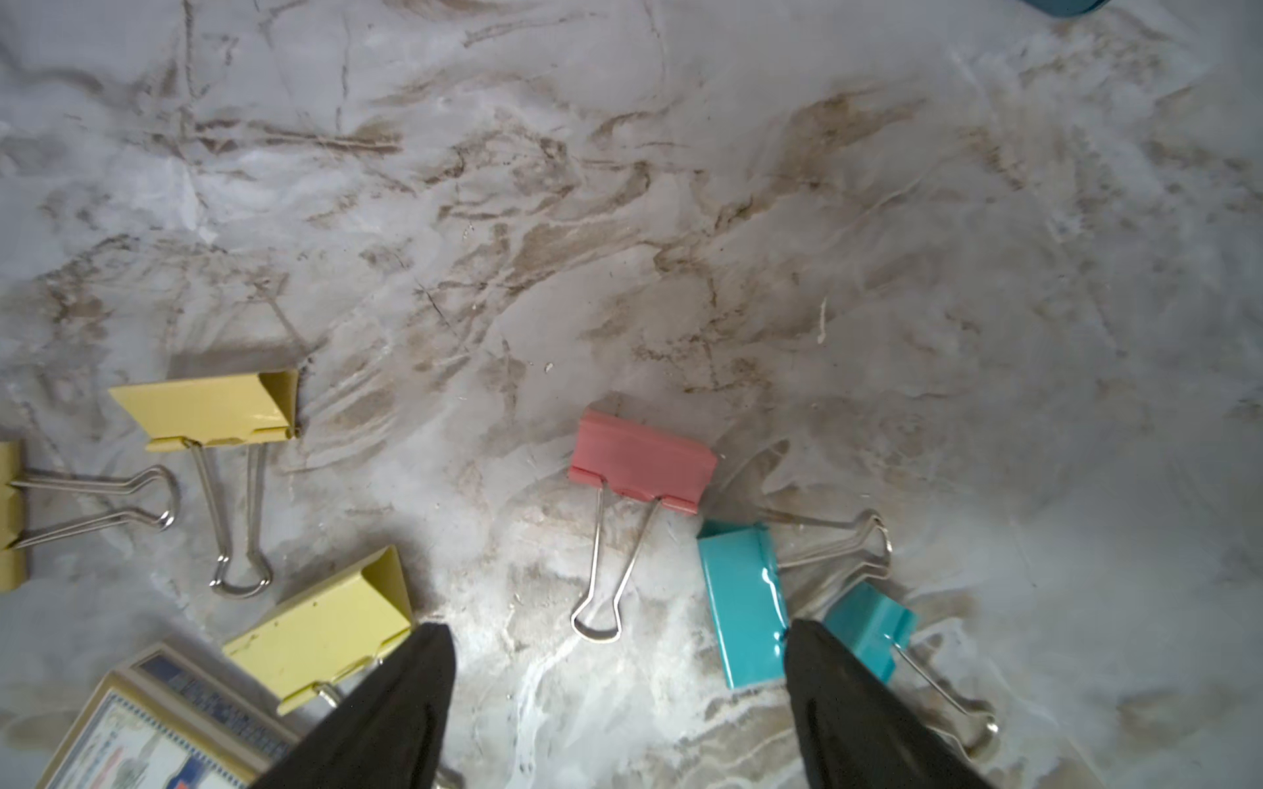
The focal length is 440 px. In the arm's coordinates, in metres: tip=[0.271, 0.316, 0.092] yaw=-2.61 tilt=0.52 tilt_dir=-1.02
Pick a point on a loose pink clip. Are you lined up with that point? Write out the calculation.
Loose pink clip: pixel (642, 464)
Going straight down, the gripper lands at: (627, 543)
Error right in the image ~ 0.005 m
Error up in the image ~ 0.031 m
Image right, in the arm's axes = (cos(yaw), sin(yaw)) = (cos(-2.61), sin(-2.61)) = (-0.862, -0.507)
Image up, in the arm's axes = (-sin(yaw), cos(yaw)) = (0.507, -0.862)
Move = error right * image right + error up * image up = 0.005 * (-0.862, -0.507) + 0.031 * (0.507, -0.862) = (0.011, -0.029) m
Target = tip + move = (0.271, 0.316) + (0.011, -0.029) = (0.282, 0.287) m
Distance to move = sqrt(0.011**2 + (-0.029)**2) = 0.031 m
Lined up (within 0.02 m)? 0.031 >= 0.02, so no
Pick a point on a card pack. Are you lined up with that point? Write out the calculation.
Card pack: pixel (138, 738)
Going straight down, the gripper lands at: (627, 543)
Error right in the image ~ -0.162 m
Error up in the image ~ -0.055 m
Image right, in the arm's axes = (cos(yaw), sin(yaw)) = (cos(-2.61), sin(-2.61)) = (-0.862, -0.507)
Image up, in the arm's axes = (-sin(yaw), cos(yaw)) = (0.507, -0.862)
Move = error right * image right + error up * image up = -0.162 * (-0.862, -0.507) + (-0.055) * (0.507, -0.862) = (0.112, 0.130) m
Target = tip + move = (0.271, 0.316) + (0.112, 0.130) = (0.383, 0.446) m
Distance to move = sqrt(0.112**2 + 0.130**2) = 0.172 m
Lined up (within 0.02 m)? 0.172 >= 0.02, so no
